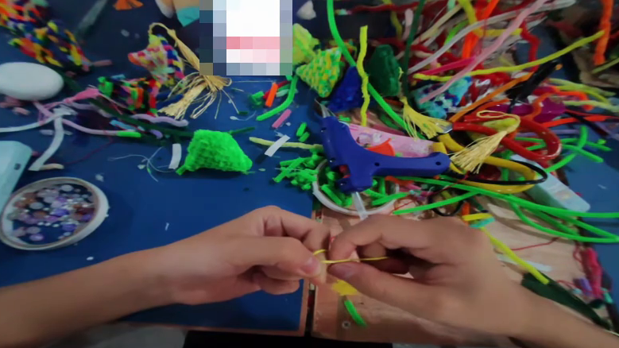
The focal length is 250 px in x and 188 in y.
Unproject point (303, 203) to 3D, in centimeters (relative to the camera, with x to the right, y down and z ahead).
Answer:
(-0.6, 3.7, 23.9)

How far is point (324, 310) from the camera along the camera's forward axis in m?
0.187

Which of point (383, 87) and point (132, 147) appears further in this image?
point (383, 87)

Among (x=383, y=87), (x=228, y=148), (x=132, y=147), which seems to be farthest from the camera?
(x=383, y=87)

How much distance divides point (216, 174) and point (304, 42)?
8.52 inches

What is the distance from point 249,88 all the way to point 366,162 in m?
0.191

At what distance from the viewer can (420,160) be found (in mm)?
247

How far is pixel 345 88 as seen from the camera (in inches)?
11.81

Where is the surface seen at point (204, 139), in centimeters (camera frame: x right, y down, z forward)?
(-8.7, -3.7, 21.6)

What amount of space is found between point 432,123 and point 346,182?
0.142m

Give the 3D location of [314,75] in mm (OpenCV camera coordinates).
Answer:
(4, -141, 310)

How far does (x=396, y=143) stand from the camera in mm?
290

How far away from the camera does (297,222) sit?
0.469 feet

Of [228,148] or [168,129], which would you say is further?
[168,129]

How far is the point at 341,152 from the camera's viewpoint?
247 mm

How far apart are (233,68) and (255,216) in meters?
0.349

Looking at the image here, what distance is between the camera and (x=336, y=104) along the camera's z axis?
31.0 cm

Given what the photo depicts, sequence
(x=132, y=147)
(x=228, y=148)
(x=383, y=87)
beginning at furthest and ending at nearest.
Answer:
(x=383, y=87) → (x=132, y=147) → (x=228, y=148)

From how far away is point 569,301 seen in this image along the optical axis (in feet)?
0.710

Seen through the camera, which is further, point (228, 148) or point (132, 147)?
point (132, 147)

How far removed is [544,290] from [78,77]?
0.565m

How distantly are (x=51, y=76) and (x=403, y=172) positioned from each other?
15.32 inches

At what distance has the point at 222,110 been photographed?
30.2 cm
